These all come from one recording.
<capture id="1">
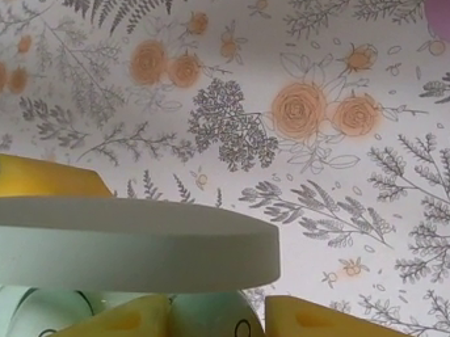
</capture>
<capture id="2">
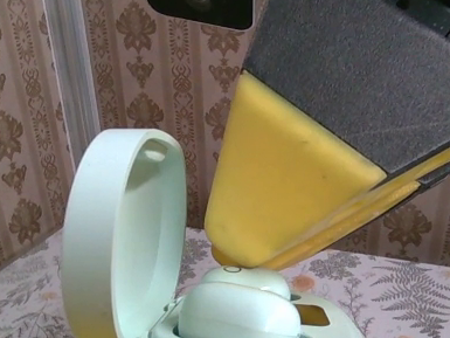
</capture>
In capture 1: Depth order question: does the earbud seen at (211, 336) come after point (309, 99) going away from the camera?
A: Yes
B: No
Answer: B
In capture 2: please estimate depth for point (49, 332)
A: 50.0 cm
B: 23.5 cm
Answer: A
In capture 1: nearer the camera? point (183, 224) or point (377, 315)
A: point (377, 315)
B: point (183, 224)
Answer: B
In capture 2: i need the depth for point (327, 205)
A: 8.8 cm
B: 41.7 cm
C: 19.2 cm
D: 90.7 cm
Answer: A
